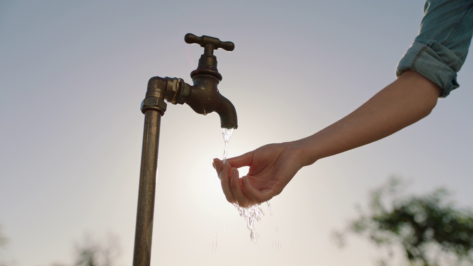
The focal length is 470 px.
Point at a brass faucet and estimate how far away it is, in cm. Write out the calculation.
Position in the image: (201, 87)
Edge pixels: (143, 111), (234, 48)
Span in pixels = √((234 − 143)² + (111 − 48)²) = 111 px
Actual span ≈ 16.6 cm
Depth = focal length × actual span / span in pixels = 470 × 16.6 / 111 = 70.3 cm
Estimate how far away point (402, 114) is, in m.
0.552
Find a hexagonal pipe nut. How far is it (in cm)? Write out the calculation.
Position in the image: (153, 104)
Edge pixels: (141, 103), (166, 106)
Span in pixels = √((166 − 141)² + (106 − 103)²) = 25 px
Actual span ≈ 3.3 cm
Depth = focal length × actual span / span in pixels = 470 × 3.3 / 25 = 62.0 cm
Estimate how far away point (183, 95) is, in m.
0.677
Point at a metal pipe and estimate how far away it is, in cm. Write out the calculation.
Position in the image: (148, 169)
Edge pixels: (140, 265), (155, 77)
Span in pixels = √((155 − 140)² + (265 − 77)²) = 189 px
Actual span ≈ 23.9 cm
Depth = focal length × actual span / span in pixels = 470 × 23.9 / 189 = 59.4 cm
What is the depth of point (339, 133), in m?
0.562
